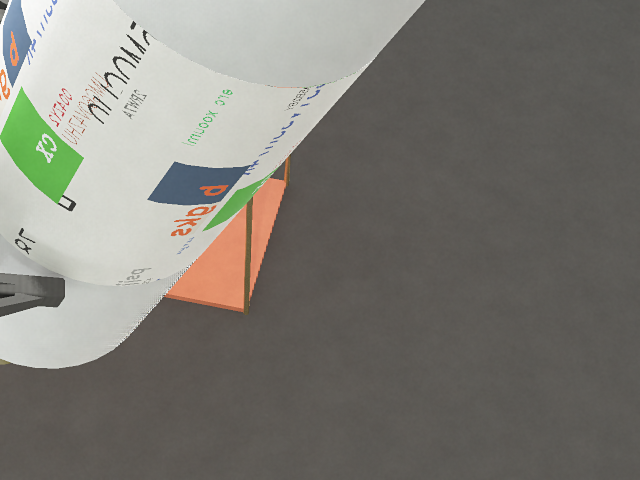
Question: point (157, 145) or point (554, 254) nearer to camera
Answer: point (157, 145)

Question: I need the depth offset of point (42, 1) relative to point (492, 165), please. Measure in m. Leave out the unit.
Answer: -1.70

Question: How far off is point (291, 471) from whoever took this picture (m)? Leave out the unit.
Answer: 1.48

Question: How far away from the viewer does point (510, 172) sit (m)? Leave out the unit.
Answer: 1.94

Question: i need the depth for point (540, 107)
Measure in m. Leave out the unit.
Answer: 2.08

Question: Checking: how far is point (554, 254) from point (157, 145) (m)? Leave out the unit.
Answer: 1.61

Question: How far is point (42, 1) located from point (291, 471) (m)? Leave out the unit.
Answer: 1.29

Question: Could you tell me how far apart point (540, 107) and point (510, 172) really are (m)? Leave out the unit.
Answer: 0.21

